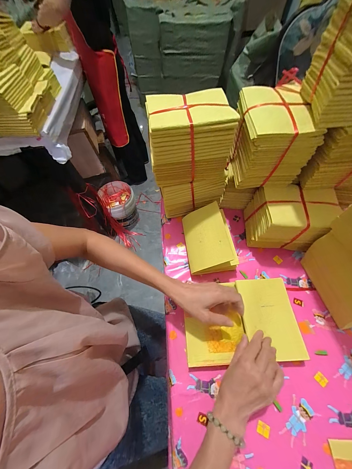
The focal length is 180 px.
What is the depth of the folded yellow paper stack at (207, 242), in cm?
45.6
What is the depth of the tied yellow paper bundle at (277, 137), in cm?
39.3
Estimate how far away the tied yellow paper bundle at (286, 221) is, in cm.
45.8
